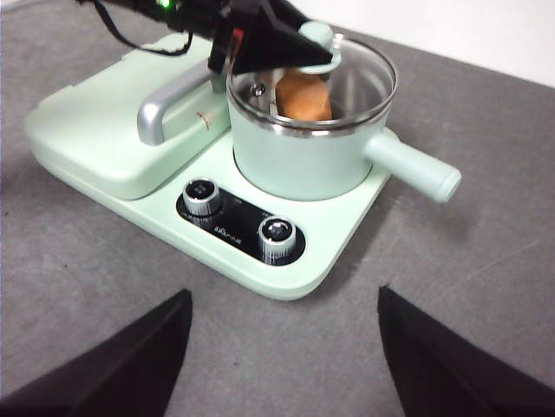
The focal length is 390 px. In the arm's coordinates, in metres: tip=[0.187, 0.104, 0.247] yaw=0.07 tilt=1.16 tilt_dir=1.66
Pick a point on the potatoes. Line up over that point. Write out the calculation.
Potatoes: at (303, 95)
Spot straight below the gripper: below the image
Offset right in the image ≈ 0.014 m
Offset up in the image ≈ 0.261 m
Image right, in the arm's axes = (cos(yaw), sin(yaw)) = (cos(0.07), sin(0.07)) = (0.998, 0.070)
Image up, in the arm's axes = (-sin(yaw), cos(yaw)) = (-0.070, 0.998)
Move = offset right × image right + offset up × image up = 0.014 × (0.998, 0.070) + 0.261 × (-0.070, 0.998) = (-0.004, 0.261) m
Target = tip + move = (0.187, 0.104) + (-0.004, 0.261) = (0.183, 0.365) m
Length of the move = √((-0.004)² + 0.261²) = 0.261 m
Lined up already (within 0.02 m)? 0.261 ≥ 0.02, so no
